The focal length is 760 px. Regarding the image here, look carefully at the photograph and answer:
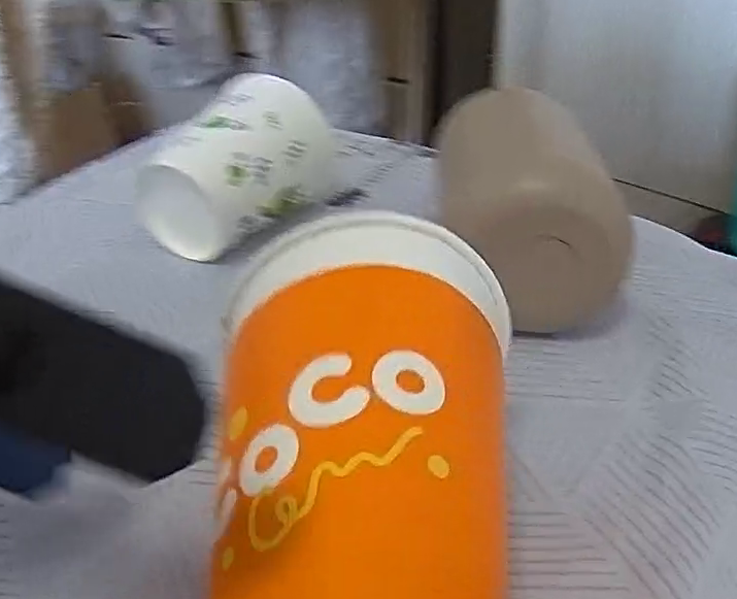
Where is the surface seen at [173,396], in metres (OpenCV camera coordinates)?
(-0.027, 0.013, 0.102)

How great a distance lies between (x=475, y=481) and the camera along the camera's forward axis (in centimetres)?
12.7

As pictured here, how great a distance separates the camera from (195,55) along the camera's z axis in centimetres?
128.0

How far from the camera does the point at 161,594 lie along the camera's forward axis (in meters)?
0.20

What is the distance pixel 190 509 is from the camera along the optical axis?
0.22m

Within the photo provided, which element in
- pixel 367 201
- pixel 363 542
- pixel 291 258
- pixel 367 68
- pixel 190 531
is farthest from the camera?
pixel 367 68

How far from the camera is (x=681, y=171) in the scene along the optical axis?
881 millimetres

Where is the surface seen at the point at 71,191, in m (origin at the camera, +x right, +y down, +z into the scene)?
(-0.167, -0.067, 0.415)

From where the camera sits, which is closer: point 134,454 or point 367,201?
point 134,454

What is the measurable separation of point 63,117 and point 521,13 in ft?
2.79

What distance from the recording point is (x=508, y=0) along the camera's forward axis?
89.4 cm

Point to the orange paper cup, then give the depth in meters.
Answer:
(360, 527), 0.111 meters

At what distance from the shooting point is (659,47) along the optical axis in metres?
0.83

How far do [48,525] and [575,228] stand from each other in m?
0.21

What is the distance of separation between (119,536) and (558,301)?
0.593 ft

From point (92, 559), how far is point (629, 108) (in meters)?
0.85

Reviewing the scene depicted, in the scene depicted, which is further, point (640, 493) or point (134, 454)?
point (640, 493)

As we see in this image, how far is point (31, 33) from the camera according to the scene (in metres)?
0.87
